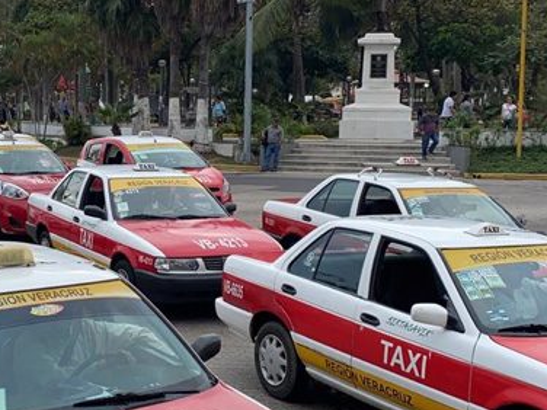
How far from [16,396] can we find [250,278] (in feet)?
12.4

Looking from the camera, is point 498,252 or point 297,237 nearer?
point 498,252

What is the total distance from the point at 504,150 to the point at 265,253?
23607 mm

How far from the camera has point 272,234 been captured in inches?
517

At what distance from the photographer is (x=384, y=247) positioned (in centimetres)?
677

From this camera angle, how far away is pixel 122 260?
1017 cm

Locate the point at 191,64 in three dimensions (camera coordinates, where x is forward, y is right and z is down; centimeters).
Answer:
(5869, -488, -836)

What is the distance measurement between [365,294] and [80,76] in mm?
53008

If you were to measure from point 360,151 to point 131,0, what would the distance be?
9.72 m

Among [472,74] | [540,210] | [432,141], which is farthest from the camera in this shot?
[472,74]

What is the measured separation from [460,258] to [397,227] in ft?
2.18

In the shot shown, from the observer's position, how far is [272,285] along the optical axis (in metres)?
7.45

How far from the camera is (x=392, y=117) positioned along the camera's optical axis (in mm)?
34973

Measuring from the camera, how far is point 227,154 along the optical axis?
1339 inches

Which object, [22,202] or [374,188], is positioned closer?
[374,188]

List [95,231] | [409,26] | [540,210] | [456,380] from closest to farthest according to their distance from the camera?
[456,380] < [95,231] < [540,210] < [409,26]

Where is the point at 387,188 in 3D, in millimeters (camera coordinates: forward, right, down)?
(11268, 1261, -187)

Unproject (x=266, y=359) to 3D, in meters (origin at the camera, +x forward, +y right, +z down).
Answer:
(7.42, -0.05, 1.16)

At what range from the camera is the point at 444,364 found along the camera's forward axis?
5.90 meters

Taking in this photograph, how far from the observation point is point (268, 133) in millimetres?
29717

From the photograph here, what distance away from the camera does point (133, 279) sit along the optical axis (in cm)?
990

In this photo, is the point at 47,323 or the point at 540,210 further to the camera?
the point at 540,210

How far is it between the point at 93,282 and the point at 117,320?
249 mm
